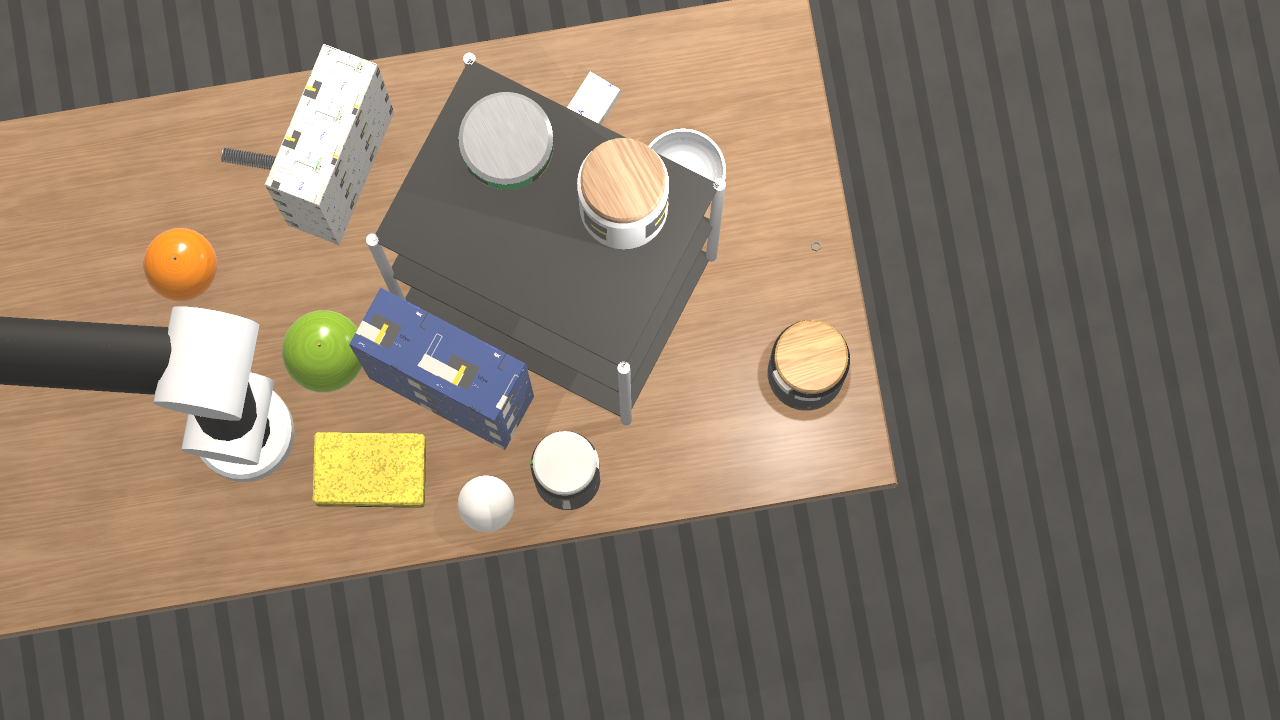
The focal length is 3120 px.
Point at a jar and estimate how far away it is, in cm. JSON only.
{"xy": [808, 365], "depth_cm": 305.6}
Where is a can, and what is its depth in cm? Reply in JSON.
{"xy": [506, 141], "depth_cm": 281.1}
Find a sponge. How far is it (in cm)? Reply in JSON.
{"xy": [369, 470], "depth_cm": 312.9}
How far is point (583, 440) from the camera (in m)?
3.029
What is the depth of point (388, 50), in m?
3.888
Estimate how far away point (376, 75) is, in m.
3.031
